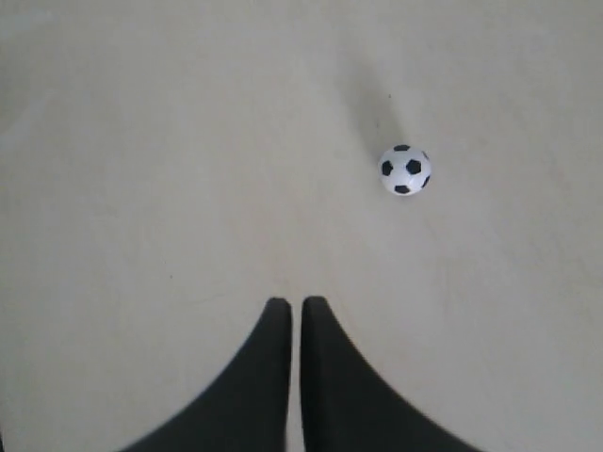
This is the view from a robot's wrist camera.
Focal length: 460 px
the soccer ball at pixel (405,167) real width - 3.4 centimetres.
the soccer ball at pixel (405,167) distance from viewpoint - 30.7 centimetres.
